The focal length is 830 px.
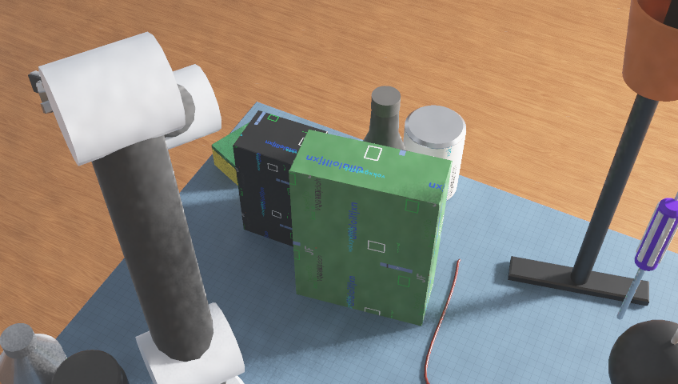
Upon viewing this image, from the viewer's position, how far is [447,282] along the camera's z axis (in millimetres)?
975

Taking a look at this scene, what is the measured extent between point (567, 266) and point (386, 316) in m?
0.22

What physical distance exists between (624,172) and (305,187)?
1.034ft

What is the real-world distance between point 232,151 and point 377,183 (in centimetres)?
32.3

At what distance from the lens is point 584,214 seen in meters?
2.06

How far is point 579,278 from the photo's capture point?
95.1 centimetres

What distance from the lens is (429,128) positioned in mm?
988

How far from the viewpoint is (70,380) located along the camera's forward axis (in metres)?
0.74

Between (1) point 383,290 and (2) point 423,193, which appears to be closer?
(2) point 423,193

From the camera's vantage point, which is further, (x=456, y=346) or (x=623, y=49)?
(x=623, y=49)

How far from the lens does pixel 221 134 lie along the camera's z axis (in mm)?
2236

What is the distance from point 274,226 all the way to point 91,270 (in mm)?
1080

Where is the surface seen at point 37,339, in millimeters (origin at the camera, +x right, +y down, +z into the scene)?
(-283, 138, 775)

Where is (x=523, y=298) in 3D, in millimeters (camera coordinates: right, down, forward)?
(214, 124, 960)

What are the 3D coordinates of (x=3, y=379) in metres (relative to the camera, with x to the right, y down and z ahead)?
(-0.313, 0.175, 0.771)

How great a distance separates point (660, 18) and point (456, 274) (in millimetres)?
396

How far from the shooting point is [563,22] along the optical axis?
2569mm

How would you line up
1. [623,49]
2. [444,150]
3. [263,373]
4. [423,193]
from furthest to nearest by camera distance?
[623,49] > [444,150] > [263,373] > [423,193]

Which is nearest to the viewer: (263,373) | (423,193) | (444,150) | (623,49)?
(423,193)

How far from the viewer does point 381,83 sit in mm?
2376

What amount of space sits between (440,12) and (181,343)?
2.06 m

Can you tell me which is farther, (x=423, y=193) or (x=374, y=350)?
(x=374, y=350)

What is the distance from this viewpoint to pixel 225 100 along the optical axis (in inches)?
91.57
